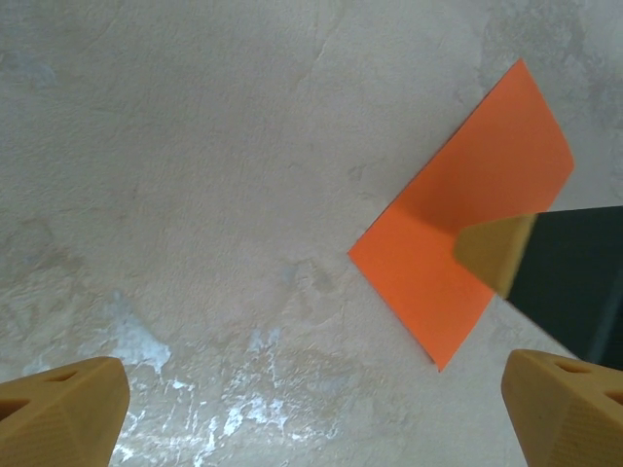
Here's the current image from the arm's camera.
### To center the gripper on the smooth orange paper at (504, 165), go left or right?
right

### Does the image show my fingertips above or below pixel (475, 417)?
above

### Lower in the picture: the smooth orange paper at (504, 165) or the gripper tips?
the gripper tips

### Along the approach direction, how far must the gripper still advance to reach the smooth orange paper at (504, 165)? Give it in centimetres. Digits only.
17.9

